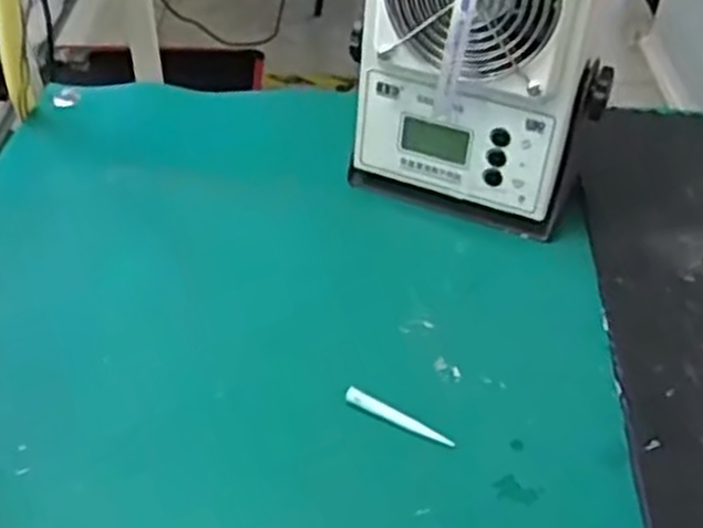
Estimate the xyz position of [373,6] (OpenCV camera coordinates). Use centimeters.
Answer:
(1.5, -17.4, 58.0)

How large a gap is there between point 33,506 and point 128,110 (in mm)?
388

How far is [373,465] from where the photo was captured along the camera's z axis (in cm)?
48.4

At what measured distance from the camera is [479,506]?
46.7 cm

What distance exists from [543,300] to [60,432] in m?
0.315

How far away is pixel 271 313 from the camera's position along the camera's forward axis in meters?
0.559

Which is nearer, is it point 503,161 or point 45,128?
point 503,161

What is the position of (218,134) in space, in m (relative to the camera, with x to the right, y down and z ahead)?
(-0.111, -0.108, 0.717)

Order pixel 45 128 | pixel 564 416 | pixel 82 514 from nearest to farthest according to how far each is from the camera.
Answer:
pixel 82 514, pixel 564 416, pixel 45 128

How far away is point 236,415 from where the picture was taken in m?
0.503

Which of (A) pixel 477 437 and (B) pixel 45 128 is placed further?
(B) pixel 45 128

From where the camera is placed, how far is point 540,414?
0.511 meters

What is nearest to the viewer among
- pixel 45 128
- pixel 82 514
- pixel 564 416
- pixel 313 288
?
pixel 82 514

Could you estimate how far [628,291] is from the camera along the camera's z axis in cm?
58.1

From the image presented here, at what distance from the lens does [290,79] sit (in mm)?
2121

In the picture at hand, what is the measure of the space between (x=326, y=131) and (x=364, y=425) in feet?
0.925

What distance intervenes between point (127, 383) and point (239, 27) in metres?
1.898

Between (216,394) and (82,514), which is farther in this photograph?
(216,394)

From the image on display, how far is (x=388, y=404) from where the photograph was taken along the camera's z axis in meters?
0.513

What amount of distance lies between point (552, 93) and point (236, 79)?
50.74 inches

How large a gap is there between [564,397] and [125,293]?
0.289 metres

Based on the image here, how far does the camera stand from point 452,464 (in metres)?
0.487

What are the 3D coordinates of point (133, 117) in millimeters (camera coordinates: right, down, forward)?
(-186, -125, 736)
